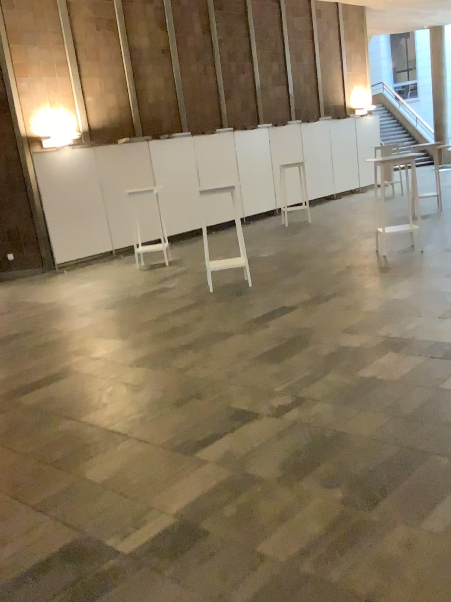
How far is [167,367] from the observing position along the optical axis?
4741 millimetres

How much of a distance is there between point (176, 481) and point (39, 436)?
1158mm

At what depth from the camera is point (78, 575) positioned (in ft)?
8.10

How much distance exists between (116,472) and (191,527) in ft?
2.30

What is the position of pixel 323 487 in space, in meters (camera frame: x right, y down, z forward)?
(0.44, 0.85, 2.88)

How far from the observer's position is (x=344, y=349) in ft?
15.1

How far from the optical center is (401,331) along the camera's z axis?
483 centimetres

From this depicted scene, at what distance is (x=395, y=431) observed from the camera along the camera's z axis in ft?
11.0

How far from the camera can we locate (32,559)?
103 inches

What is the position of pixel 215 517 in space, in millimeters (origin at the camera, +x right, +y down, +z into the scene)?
(-42, 941, 2747)

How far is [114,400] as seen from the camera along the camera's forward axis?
14.0 feet

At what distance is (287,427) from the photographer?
3.54m

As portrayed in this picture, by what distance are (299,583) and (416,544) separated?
1.60ft

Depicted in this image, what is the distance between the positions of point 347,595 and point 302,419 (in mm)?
1501

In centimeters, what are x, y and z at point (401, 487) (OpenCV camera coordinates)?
(78, 82, 280)

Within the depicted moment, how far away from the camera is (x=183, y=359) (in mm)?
4880
